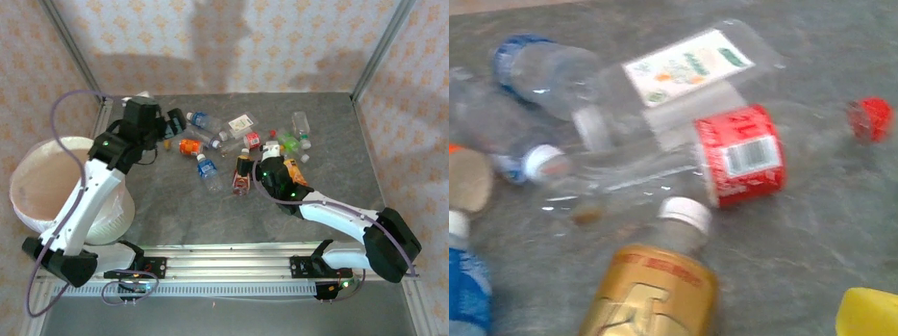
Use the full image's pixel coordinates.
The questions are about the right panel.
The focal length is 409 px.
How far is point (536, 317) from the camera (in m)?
0.271
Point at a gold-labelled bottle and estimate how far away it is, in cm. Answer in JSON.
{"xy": [645, 326], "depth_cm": 18.8}
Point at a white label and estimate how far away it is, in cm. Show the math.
Pixel: (686, 64)
Opposite edges: (635, 88), (735, 45)
Apparent size = sqrt((735 - 635)**2 + (88 - 45)**2) = 109 px
Actual size ~ 8.8 cm
Depth = focal length * actual size / apparent size = 409 * 8.8 / 109 = 33.0 cm
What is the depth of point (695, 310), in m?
0.200
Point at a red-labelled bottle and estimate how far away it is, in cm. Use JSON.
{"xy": [740, 153], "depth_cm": 25.1}
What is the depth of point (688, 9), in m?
0.476
